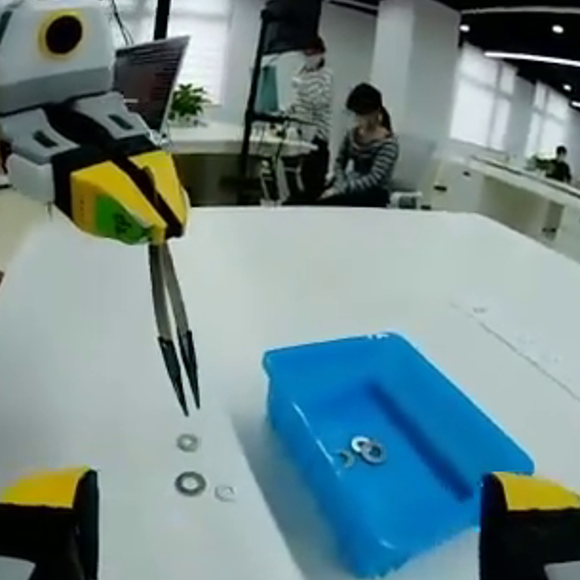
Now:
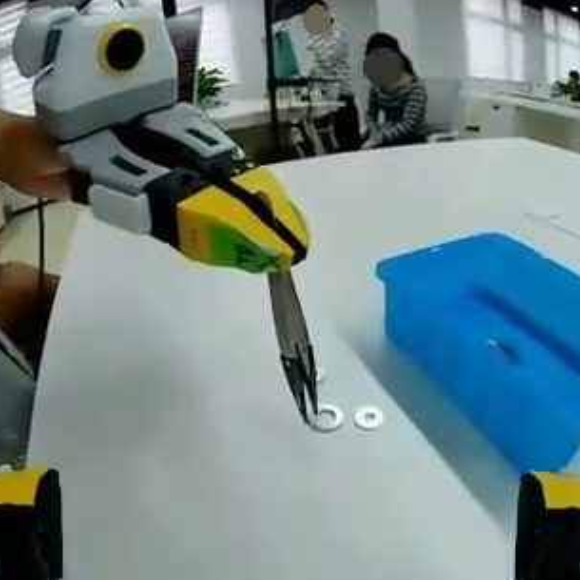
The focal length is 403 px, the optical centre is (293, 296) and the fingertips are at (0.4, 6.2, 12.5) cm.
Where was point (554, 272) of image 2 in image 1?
[440, 385]
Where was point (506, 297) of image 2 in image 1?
[394, 397]
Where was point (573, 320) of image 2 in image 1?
[448, 432]
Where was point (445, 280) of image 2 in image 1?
[332, 376]
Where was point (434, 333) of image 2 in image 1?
[303, 429]
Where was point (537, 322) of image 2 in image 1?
[417, 425]
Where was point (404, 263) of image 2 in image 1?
[291, 356]
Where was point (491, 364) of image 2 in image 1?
[344, 469]
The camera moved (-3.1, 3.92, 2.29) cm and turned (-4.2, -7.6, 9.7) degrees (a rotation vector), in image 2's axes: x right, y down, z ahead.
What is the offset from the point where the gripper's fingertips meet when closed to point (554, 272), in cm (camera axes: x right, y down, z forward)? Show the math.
Same point in image 1: (440, 385)
Lens distortion: too large to triangulate
Depth by eye ≈ 23.9 cm
Right of the camera ≈ 18.3 cm
Down from the camera ≈ -1.7 cm
From the fingertips = (right, down, depth) − fingertips = (18.3, -1.7, 23.9) − (0.4, 6.2, 12.5) = (17.9, -7.9, 11.4) cm
Between the fingers? no
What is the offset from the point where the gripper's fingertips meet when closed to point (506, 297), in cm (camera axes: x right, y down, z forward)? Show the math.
Same point in image 1: (394, 397)
Lens distortion: too large to triangulate
Depth by eye ≈ 28.6 cm
Right of the camera ≈ 16.9 cm
Down from the camera ≈ 0.1 cm
From the fingertips = (right, down, depth) − fingertips = (16.9, 0.1, 28.6) − (0.4, 6.2, 12.5) = (16.5, -6.1, 16.1) cm
Between the fingers? no
